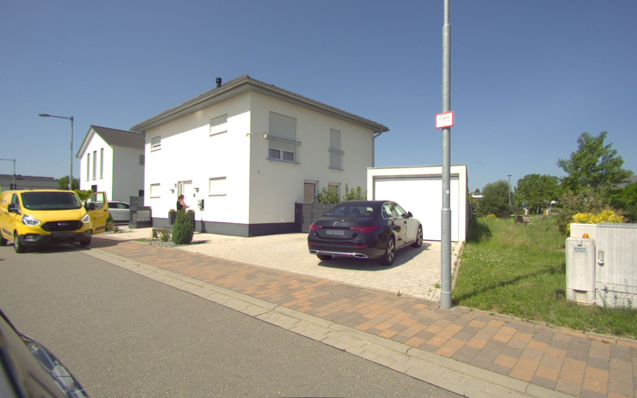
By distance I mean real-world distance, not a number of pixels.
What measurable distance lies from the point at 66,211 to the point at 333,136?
11461 mm

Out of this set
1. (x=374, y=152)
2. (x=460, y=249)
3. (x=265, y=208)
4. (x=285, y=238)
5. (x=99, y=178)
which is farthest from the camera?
(x=99, y=178)

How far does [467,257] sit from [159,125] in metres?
17.3

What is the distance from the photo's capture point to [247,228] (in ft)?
42.4

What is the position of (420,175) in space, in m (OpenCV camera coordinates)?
(3.68, -0.74, 11.37)

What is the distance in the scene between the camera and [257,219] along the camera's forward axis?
13.2 m

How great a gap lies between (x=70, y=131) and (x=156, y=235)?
11.4 meters

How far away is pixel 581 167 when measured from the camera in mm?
13450

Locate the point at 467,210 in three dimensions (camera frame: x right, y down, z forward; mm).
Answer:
(4939, 394, 10645)

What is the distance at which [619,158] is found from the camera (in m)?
12.4

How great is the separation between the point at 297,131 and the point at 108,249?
8.57m

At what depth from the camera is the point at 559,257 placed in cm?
804

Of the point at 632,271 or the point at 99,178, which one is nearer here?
the point at 632,271

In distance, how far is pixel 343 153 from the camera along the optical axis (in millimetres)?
17320

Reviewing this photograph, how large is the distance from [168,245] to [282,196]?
488 centimetres

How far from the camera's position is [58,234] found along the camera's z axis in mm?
10271

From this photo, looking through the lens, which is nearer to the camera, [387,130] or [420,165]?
[420,165]

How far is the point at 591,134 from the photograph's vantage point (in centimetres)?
1347

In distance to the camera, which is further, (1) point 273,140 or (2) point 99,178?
(2) point 99,178

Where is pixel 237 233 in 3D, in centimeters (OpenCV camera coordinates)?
(-305, 139, 1329)

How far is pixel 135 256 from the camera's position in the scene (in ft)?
29.7

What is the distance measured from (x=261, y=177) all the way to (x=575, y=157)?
518 inches

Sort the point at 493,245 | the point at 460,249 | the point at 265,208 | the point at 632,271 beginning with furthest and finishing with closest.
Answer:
1. the point at 265,208
2. the point at 493,245
3. the point at 460,249
4. the point at 632,271
